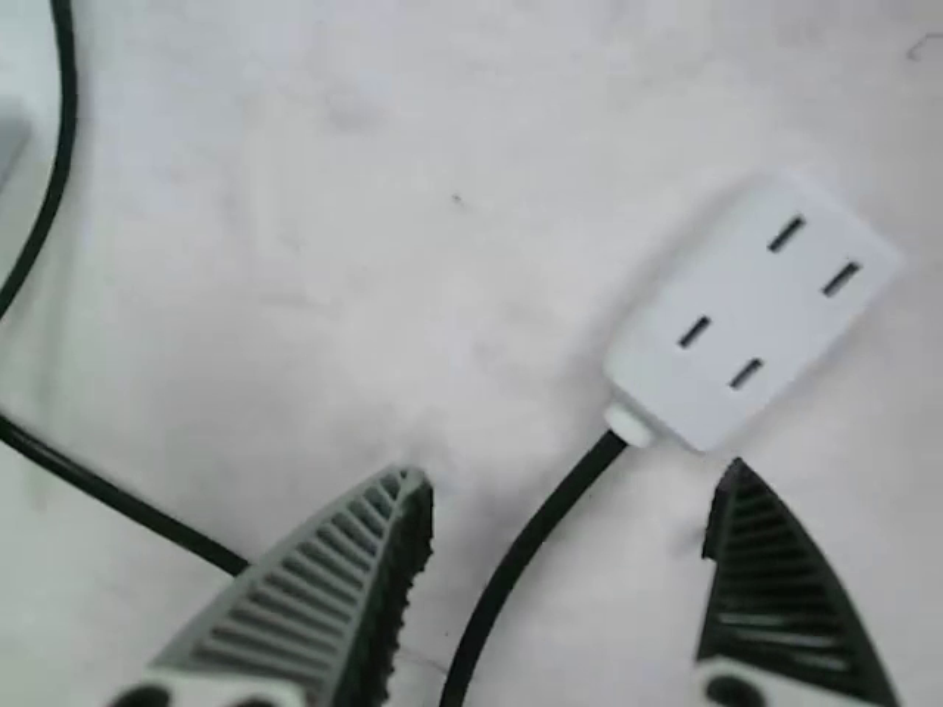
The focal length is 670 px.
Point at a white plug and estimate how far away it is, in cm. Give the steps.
Position in the image: (787, 268)
Endpoints: (624, 438), (840, 209)
Size in pixels = sqrt((840 - 624)**2 + (438 - 209)**2) = 315 px
Real size ~ 6.1 cm
Depth = focal length * real size / size in pixels = 670 * 6.1 / 315 = 13.0 cm
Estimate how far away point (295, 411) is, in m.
0.158
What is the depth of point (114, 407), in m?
0.163
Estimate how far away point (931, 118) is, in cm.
11.9
